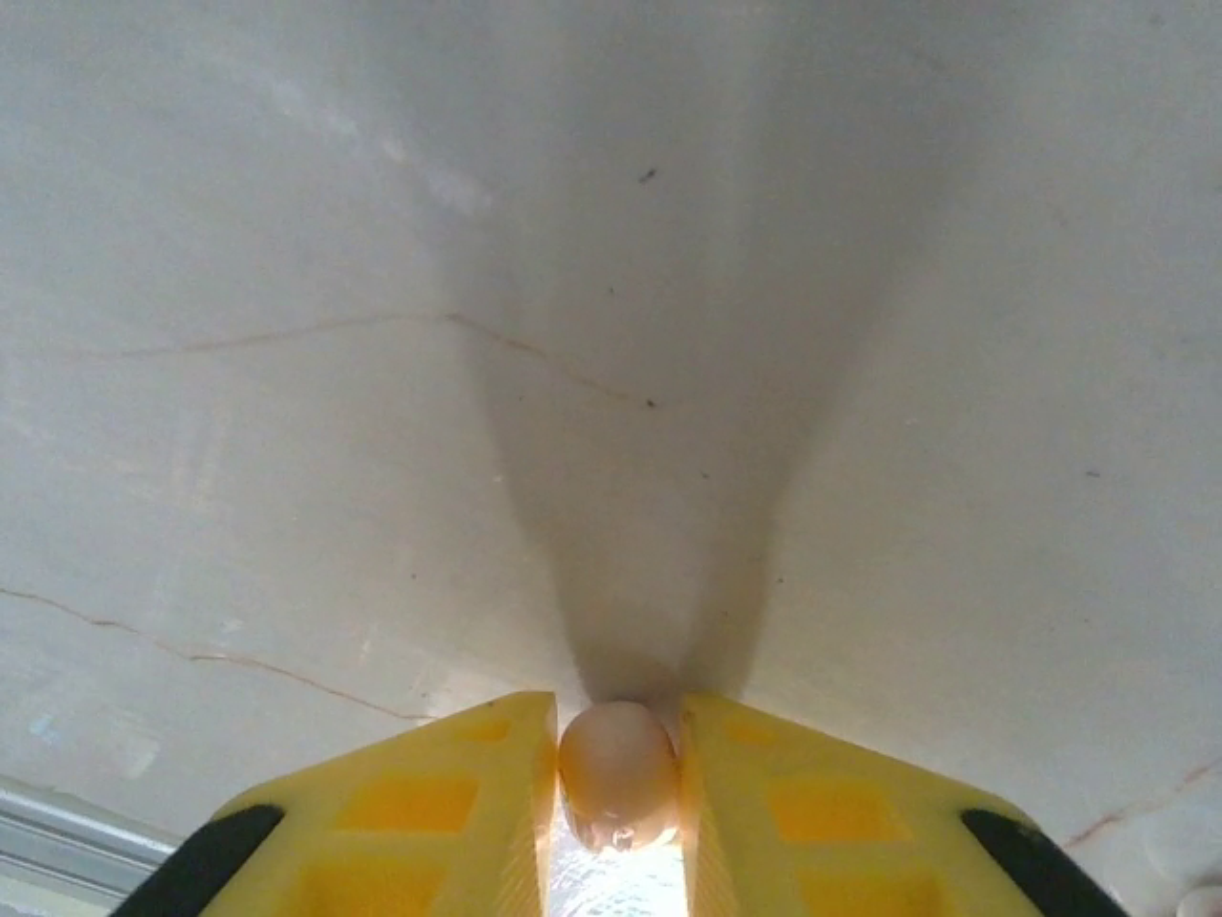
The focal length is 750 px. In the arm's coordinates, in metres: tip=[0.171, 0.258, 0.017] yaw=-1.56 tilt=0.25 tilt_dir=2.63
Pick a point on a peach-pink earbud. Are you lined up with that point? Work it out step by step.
Peach-pink earbud: pixel (617, 768)
Spot straight below the gripper: (618, 727)
Error right in the image ~ 0.000 m
Error up in the image ~ 0.001 m
Image right, in the arm's axes = (cos(yaw), sin(yaw)) = (cos(-1.56), sin(-1.56)) = (0.011, -1.000)
Image up, in the arm's axes = (-sin(yaw), cos(yaw)) = (1.000, 0.011)
Move = error right * image right + error up * image up = 0.000 * (0.011, -1.000) + 0.001 * (1.000, 0.011) = (0.001, 0.000) m
New position = tip + move = (0.171, 0.258) + (0.001, 0.000) = (0.172, 0.258) m
Length of the move = sqrt(0.001**2 + 0.000**2) = 0.001 m
Lined up (within 0.02 m)? 0.001 < 0.02, so yes
